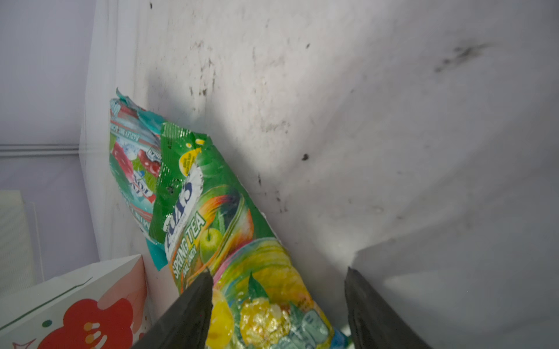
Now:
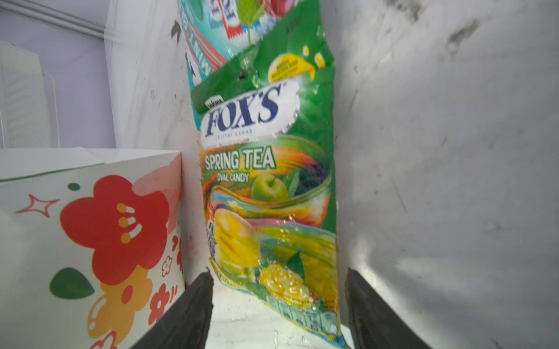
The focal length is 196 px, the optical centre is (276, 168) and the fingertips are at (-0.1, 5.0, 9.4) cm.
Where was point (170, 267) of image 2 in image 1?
out of view
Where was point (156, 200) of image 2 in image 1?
[120, 307]
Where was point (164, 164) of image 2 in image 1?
[126, 272]
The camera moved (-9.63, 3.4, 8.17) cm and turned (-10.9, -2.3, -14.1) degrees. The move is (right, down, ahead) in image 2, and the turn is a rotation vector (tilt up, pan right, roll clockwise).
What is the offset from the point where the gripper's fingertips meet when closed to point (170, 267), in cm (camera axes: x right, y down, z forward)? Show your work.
Match in image 1: out of view, so can't triangulate
Depth by eye ≈ 23.3 cm
Right of the camera ≈ -12.5 cm
Down from the camera ≈ 11.0 cm
From the fingertips = (right, down, depth) − fingertips = (-12.5, 11.0, 23.3) − (-0.1, 5.0, 9.4) = (-12.4, 6.0, 13.9) cm
Between the fingers? no
